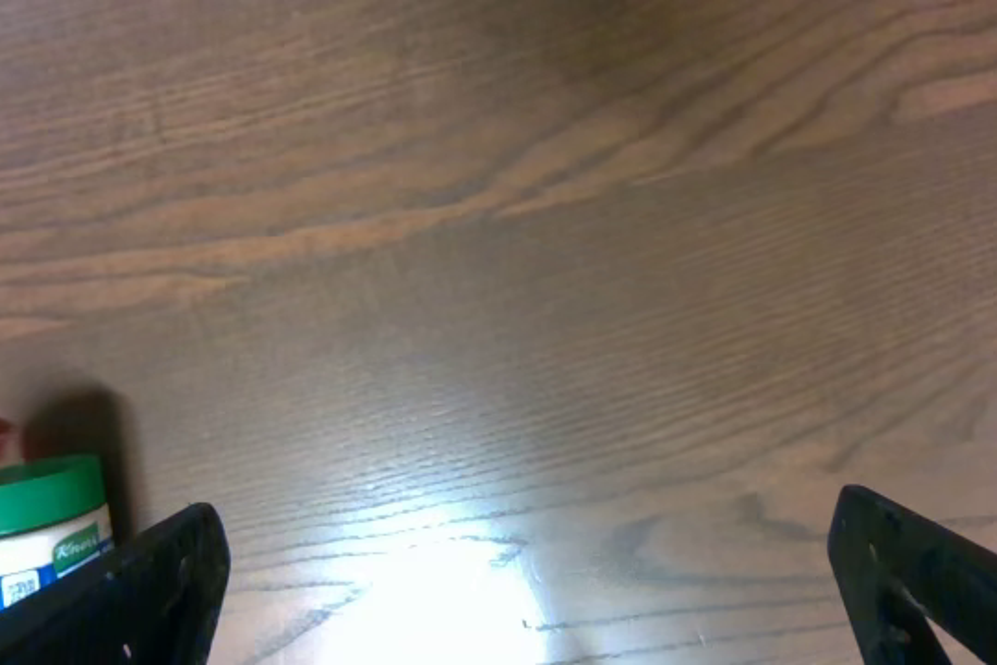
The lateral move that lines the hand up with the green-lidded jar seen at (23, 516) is 9.0 in left.
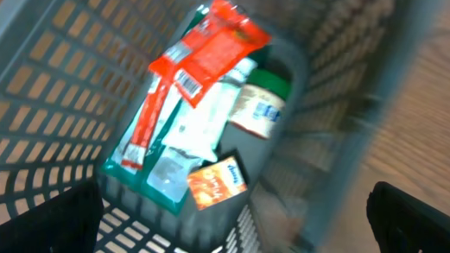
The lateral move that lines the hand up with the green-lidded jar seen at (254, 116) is 1.1 in right.
